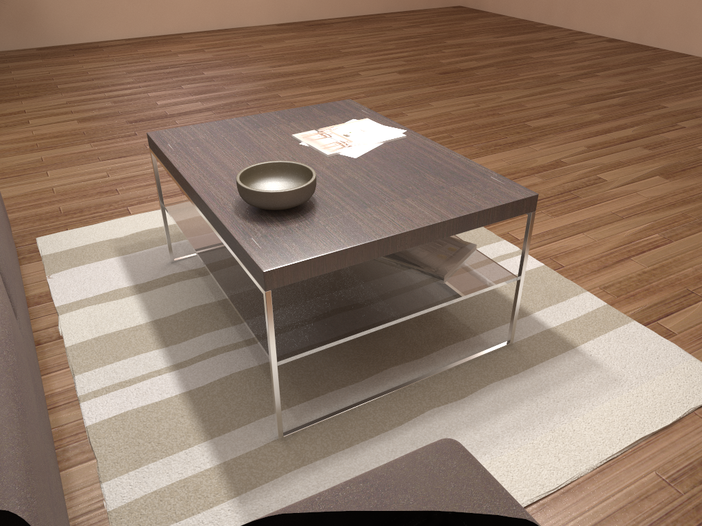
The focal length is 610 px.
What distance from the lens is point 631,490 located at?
1548mm

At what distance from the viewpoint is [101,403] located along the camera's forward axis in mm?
1817

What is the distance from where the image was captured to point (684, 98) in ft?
14.8

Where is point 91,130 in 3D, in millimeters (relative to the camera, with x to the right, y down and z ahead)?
(-1682, -860, 3942)

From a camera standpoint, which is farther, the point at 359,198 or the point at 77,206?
the point at 77,206

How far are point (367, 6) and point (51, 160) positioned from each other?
210 inches

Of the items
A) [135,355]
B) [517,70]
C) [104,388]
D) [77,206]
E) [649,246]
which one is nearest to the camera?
[104,388]

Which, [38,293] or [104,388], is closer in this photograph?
[104,388]

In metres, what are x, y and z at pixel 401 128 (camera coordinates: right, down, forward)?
(0.19, -0.50, 2.25)

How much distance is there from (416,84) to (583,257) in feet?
9.07

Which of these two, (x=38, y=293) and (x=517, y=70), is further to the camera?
(x=517, y=70)

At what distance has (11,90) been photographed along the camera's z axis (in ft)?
15.6

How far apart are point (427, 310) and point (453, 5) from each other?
7588 mm

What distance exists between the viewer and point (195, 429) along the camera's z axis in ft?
5.65

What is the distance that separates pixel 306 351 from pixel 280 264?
30 centimetres

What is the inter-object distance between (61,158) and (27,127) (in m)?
0.71

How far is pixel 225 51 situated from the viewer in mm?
5922

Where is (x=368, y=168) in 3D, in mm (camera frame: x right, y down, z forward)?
(55, -298, 1920)

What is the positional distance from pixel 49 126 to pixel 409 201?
3.24m

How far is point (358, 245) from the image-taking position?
4.94ft

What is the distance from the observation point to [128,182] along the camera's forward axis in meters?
3.22

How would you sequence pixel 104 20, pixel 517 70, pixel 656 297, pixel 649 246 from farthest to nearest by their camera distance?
pixel 104 20
pixel 517 70
pixel 649 246
pixel 656 297

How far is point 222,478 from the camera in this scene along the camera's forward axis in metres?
1.58
